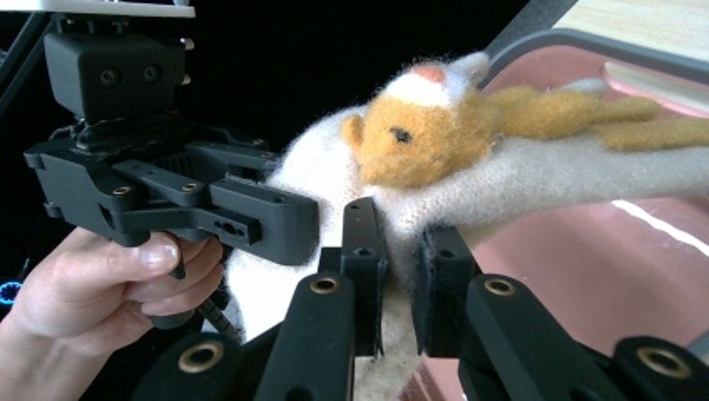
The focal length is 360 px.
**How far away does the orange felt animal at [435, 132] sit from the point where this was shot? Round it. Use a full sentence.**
The distance between the lens and the orange felt animal at [435, 132] is 0.09 metres.

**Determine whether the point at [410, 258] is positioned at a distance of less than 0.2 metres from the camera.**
yep

